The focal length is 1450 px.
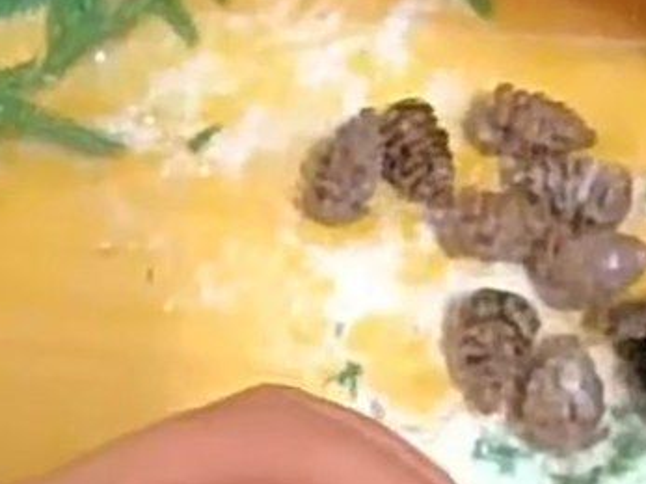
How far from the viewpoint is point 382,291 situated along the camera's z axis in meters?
0.449

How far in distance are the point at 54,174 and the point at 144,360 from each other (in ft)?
0.237

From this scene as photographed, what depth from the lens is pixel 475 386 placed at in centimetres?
42.5

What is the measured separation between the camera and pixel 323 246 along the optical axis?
0.456 meters

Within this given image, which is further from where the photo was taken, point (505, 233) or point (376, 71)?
point (376, 71)

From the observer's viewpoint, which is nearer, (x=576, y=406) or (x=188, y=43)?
(x=576, y=406)

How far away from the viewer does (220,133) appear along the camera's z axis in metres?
0.476

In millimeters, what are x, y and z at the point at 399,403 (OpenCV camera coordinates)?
(22, 47, 430)

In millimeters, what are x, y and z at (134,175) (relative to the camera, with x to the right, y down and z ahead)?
(-61, -21, 463)

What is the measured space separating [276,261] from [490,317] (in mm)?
70

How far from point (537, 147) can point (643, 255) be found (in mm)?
47

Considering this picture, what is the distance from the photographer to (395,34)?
49.9 cm

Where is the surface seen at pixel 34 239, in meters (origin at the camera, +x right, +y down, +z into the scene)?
(-0.091, -0.001, 0.452)

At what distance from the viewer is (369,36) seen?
0.499 meters

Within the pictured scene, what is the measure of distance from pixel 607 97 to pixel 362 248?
99mm

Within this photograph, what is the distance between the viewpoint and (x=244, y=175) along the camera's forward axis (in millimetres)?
466

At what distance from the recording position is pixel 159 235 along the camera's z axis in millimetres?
453

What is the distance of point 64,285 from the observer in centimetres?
44.5

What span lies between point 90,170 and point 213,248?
0.049 meters

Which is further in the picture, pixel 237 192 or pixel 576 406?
pixel 237 192

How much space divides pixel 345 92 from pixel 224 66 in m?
0.043
